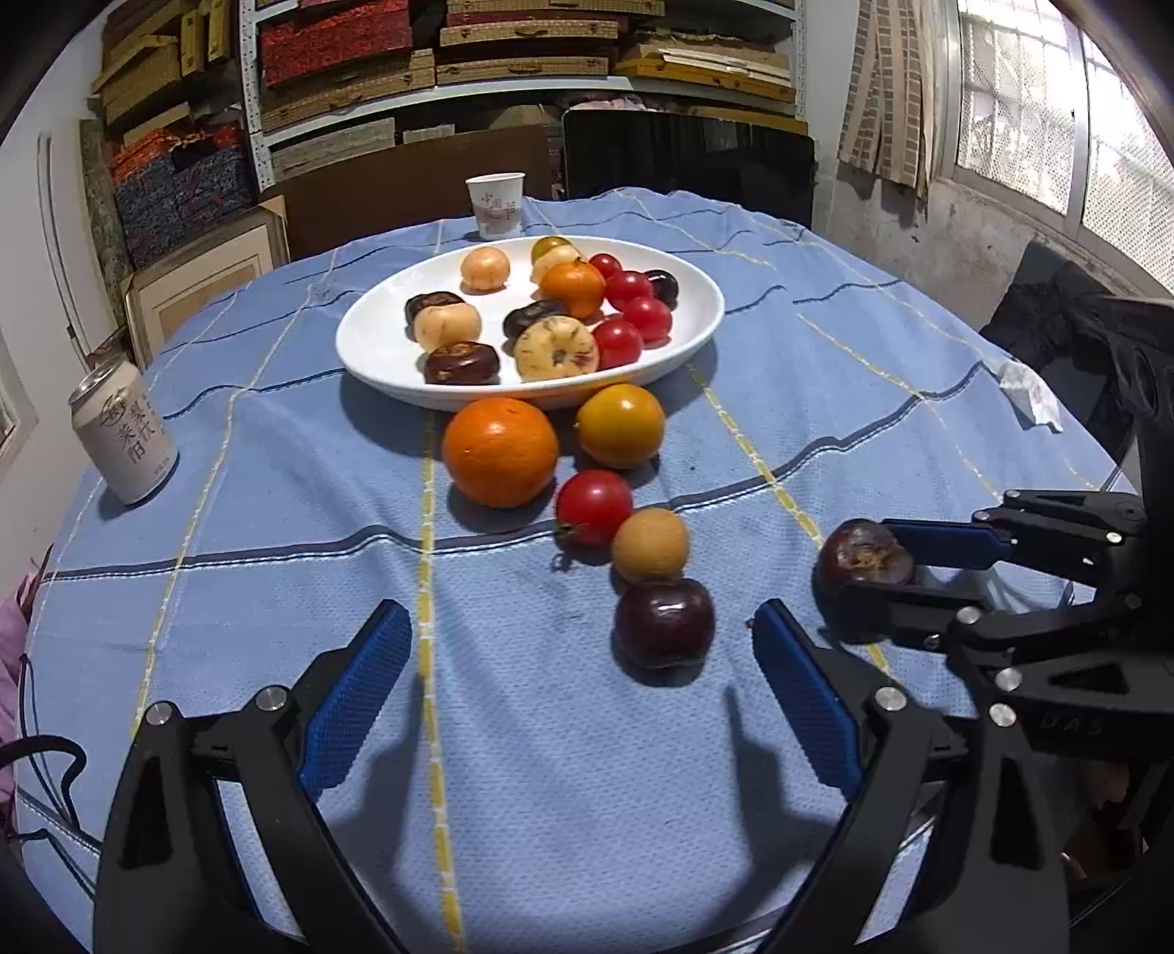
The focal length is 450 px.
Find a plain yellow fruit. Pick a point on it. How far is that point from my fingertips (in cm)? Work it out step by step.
Where the fingertips would meet: at (579, 601), depth ≈ 13.1 cm
Plain yellow fruit: at (650, 548), depth ≈ 15.0 cm
Ahead = object depth − fingertip depth = 15.0 − 13.1 = 1.9 cm
Right of the fingertips ≈ 2.4 cm
Down from the fingertips ≈ -1.3 cm
Straight-line distance = √(ahead² + right² + down²) = √(1.9² + 2.4² + (-1.3)²) = 3.3 cm
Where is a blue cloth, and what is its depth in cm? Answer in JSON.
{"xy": [609, 813], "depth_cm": 10.5}
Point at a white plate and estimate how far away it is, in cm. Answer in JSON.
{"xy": [373, 343], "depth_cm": 26.6}
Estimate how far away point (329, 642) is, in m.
0.14
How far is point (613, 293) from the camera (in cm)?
27.8
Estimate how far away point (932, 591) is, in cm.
10.3
